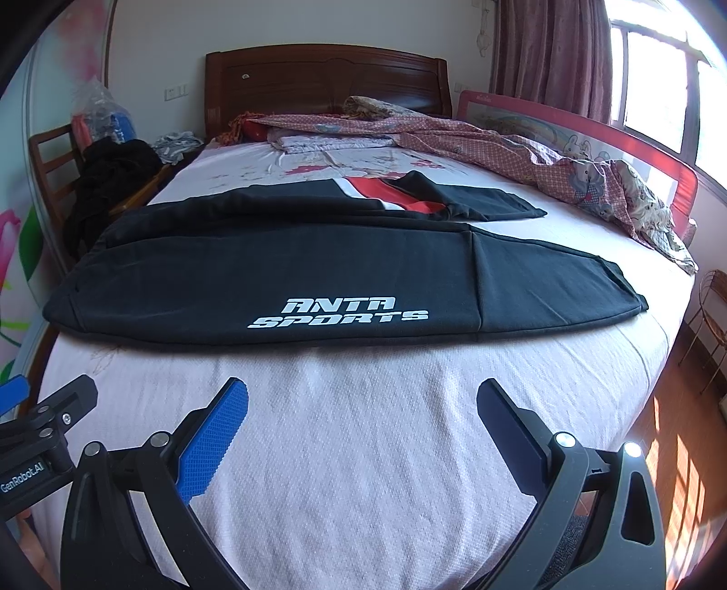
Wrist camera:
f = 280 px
I'm wondering how far pixel (x=347, y=420) is from the dark red-brown carved wooden headboard located at (x=327, y=77). Report lengths in cm.
=> 198.3 centimeters
What's the distance from my viewpoint to the crumpled pink patterned quilt located at (x=523, y=141)? Report lengths in cm.
=> 71.4 centimeters
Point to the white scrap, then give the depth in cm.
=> not in the image
